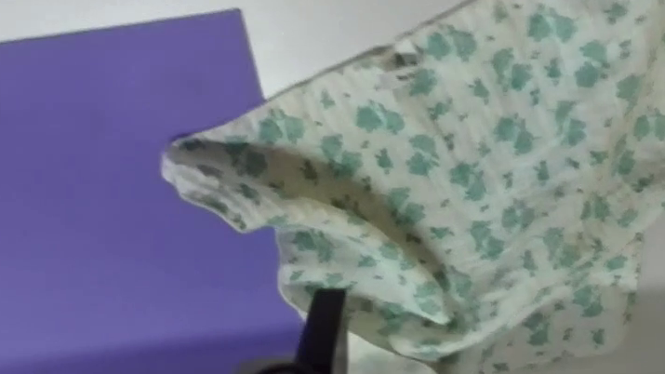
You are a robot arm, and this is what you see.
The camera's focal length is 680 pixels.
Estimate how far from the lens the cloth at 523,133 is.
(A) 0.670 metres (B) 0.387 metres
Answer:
B
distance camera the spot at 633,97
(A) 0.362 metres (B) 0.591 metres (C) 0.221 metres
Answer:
A
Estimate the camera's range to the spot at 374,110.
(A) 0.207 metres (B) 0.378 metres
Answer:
B
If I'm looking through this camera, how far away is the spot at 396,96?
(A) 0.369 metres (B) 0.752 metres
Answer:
A
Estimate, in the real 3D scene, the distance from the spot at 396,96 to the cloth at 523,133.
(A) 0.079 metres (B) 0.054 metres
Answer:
A
